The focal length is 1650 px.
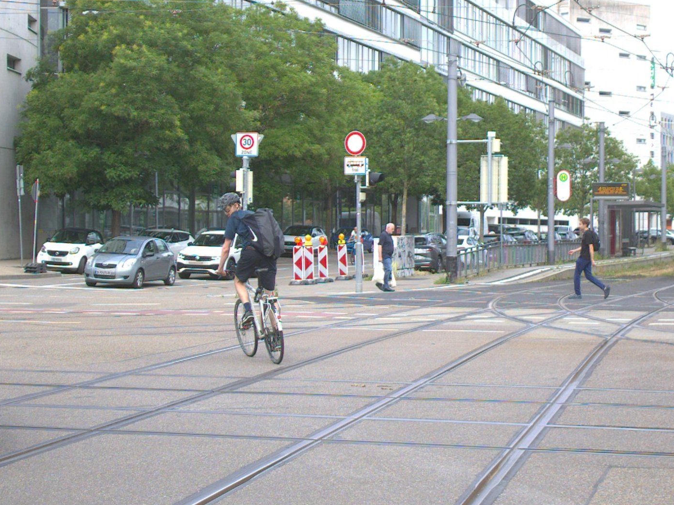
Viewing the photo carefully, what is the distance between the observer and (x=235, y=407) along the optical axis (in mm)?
14074

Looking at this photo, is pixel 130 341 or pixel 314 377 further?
pixel 130 341

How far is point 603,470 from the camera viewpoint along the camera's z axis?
10.6 m

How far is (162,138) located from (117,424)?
149 ft

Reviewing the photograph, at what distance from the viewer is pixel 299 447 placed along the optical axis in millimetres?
11502

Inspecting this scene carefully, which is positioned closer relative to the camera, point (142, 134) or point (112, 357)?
point (112, 357)

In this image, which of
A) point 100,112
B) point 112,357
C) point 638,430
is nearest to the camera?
point 638,430

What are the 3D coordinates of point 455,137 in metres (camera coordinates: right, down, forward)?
(4.25, -4.09, 59.38)

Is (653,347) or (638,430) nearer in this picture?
(638,430)

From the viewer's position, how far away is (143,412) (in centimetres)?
1339

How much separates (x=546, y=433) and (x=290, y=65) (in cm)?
5803

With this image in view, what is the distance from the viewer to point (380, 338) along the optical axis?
76.3ft

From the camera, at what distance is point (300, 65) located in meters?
69.8

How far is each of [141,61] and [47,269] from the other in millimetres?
7811

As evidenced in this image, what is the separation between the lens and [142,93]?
56.7 meters

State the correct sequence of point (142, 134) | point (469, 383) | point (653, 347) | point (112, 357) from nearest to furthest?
point (469, 383) → point (112, 357) → point (653, 347) → point (142, 134)

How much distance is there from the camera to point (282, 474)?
10326 mm

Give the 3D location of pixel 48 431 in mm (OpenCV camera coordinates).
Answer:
(-2171, 1336, 12408)

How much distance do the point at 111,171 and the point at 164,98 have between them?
429 cm

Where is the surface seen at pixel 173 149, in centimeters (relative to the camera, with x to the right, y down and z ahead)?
(-591, -370, 5970)

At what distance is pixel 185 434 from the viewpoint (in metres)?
12.3

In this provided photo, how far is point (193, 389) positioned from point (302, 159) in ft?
192

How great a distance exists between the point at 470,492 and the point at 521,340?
13.7 meters
